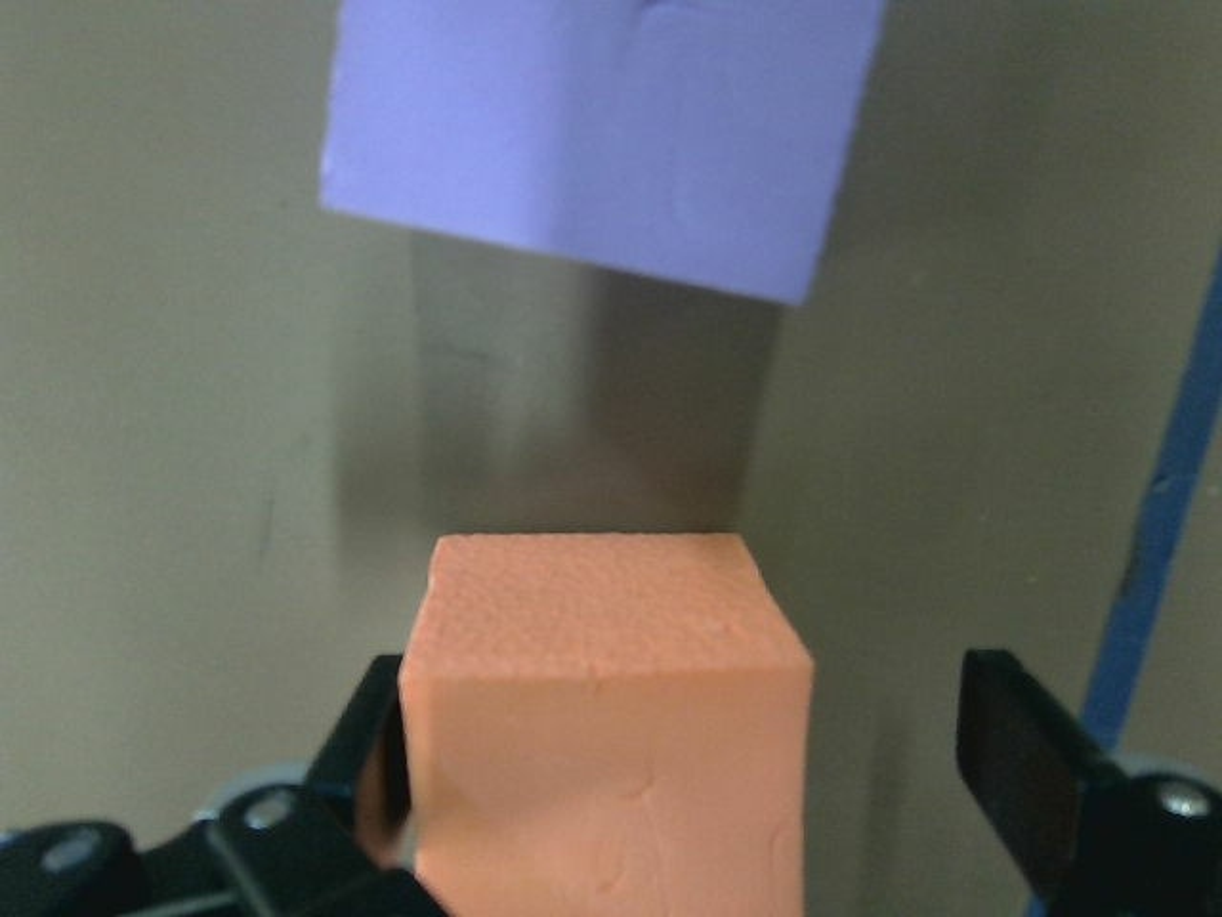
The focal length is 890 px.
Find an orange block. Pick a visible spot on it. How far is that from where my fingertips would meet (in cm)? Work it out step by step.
Where the fingertips would meet: at (690, 672), depth: about 15.9 cm
Orange block: at (604, 688), depth: about 12.0 cm
Ahead = object depth - fingertip depth = 12.0 - 15.9 = -3.9 cm
Right of the fingertips: about -1.4 cm
Down from the fingertips: about -0.7 cm
Distance = sqrt(ahead^2 + right^2 + down^2) = sqrt((-3.9)^2 + (-1.4)^2 + (-0.7)^2) = 4.2 cm
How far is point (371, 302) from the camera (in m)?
0.16
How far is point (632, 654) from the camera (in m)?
0.12
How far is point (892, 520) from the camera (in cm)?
17.8
